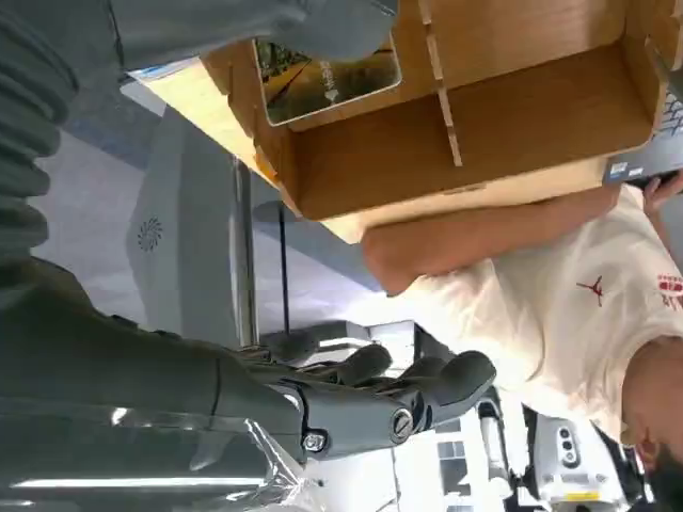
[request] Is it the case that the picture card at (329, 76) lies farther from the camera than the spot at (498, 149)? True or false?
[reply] false
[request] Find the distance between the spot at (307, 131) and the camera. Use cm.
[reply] 30.3 cm
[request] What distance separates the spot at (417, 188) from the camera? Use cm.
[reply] 27.2 cm
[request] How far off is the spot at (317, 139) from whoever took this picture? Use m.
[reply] 0.301 m
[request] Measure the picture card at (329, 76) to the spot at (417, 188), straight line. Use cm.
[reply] 10.8 cm
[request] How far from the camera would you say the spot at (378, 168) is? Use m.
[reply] 0.283 m
